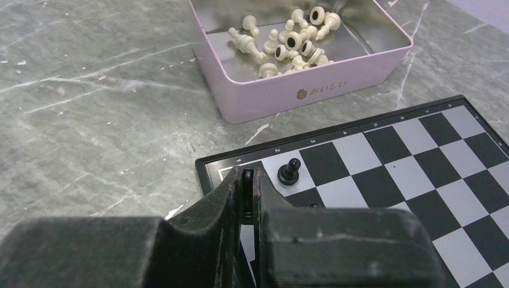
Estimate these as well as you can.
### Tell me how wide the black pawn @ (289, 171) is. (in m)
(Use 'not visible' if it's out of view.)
0.015 m

